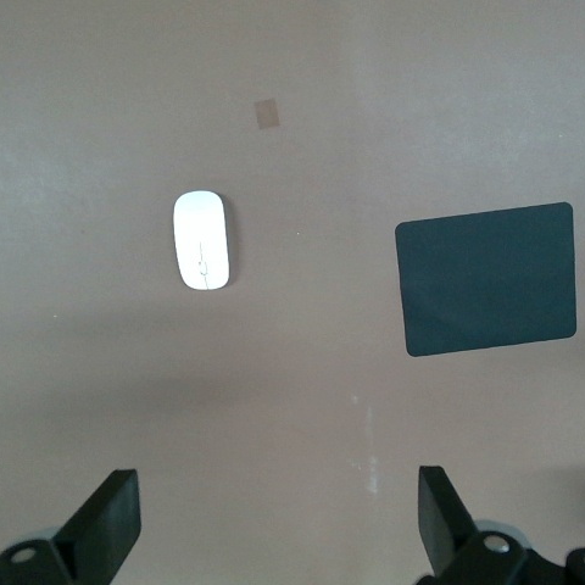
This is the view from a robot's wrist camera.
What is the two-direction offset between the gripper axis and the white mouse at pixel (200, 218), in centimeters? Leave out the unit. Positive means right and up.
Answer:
(-11.6, 11.9)
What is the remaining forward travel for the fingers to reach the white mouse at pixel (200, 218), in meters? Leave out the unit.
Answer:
0.384
